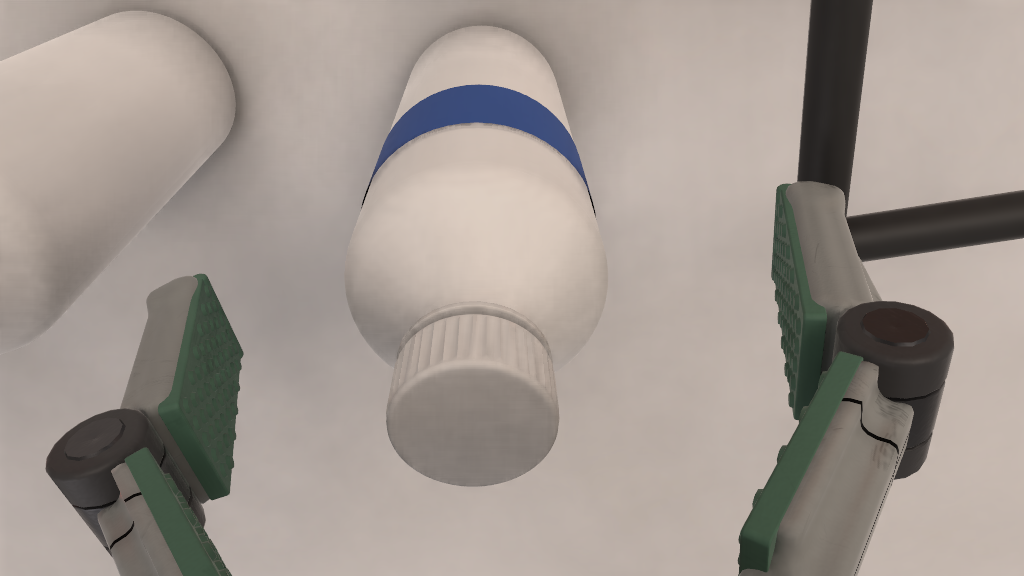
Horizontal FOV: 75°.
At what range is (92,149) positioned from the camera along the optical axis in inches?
6.33

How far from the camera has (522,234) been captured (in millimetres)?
125

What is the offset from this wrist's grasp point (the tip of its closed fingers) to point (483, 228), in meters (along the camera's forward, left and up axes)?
(-0.035, 0.001, 0.008)

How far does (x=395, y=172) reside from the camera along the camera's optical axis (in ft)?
0.452

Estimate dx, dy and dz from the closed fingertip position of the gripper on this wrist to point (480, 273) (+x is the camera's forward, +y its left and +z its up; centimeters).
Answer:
(-3.7, 0.1, 0.0)

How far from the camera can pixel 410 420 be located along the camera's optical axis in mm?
106

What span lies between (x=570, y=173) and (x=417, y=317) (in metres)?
0.049

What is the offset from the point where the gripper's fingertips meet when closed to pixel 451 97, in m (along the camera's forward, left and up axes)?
(0.006, 0.010, 0.044)

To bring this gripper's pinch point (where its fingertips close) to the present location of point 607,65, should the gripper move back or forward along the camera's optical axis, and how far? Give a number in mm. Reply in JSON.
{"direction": "forward", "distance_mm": 86}

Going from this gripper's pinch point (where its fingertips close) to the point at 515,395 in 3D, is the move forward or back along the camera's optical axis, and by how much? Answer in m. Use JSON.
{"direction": "back", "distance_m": 0.054}

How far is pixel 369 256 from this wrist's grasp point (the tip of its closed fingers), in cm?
3.7

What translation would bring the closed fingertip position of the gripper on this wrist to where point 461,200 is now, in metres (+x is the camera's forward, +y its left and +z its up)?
(-0.034, 0.005, 0.014)

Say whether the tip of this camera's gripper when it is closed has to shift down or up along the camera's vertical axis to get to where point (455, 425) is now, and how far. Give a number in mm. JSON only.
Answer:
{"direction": "down", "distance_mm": 24}

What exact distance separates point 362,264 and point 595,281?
4.6 cm

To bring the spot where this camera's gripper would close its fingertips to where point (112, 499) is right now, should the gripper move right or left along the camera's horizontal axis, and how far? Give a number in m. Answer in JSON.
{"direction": "left", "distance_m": 0.059}

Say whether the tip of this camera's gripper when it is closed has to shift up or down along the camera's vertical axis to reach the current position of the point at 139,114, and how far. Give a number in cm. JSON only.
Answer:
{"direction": "up", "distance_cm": 4.4}

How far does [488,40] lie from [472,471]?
14.9 cm

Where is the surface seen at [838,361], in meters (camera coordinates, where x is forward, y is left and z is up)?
(0.100, -0.048, -0.011)

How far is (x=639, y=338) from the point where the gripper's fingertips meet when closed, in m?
0.169

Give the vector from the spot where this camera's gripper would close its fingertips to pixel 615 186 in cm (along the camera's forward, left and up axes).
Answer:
(11.2, -4.6, 3.8)
